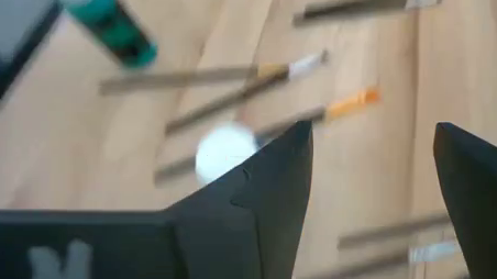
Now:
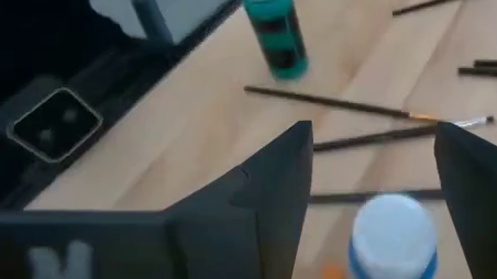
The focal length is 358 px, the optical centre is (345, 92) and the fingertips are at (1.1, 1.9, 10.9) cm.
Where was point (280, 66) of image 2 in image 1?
[129, 56]
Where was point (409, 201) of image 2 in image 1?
[238, 136]
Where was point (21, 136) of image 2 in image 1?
out of view
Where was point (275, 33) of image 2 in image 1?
[111, 29]
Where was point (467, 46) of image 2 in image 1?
out of view
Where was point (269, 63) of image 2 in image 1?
[116, 57]
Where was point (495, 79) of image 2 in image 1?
[323, 22]
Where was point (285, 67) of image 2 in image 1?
[133, 56]
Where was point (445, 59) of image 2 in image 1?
[281, 15]
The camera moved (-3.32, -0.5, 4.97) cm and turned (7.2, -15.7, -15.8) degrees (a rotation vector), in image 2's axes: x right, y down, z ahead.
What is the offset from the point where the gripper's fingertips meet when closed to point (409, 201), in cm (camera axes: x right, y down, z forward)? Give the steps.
Same point in image 1: (238, 136)
Lens distortion: small
With the camera's turn undone = (238, 136) rotated by (-7.2, 15.7, 15.8) degrees = (323, 162)
Disparity in x = 323 - 409 = -86 px
Pixels from centre = 323 - 345 = -22 px
Depth = (focal length × move right - pixels from centre × move ahead) / disparity = (358 × (-3.32) - (-22) × 4.97) / (-86) = (-1188.56 - (-109.34)) / (-86) = -1079.22 / (-86) = 12.5 cm
Right of the camera = (x - centre x) × depth / focal length = (409 - 345) × 12.5 / 358 = 2.2 cm
Down from the camera = (y - centre y) × depth / focal length = (201 - 92) × 12.5 / 358 = 3.8 cm
Offset = (right, down, depth) - fingertips = (2.2, 3.8, 12.5) - (1.1, 1.9, 10.9) = (1.1, 1.9, 1.6) cm
Between the fingers? no
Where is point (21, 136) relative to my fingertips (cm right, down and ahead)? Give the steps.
Same point in image 1: out of view, so can't triangulate
Estimated depth ≈ 22.8 cm
Right of the camera ≈ -20.9 cm
Down from the camera ≈ 2.9 cm
Offset = (right, down, depth) - fingertips = (-20.9, 2.9, 22.8) - (1.1, 1.9, 10.9) = (-22.0, 1.0, 11.9) cm
Between the fingers? no
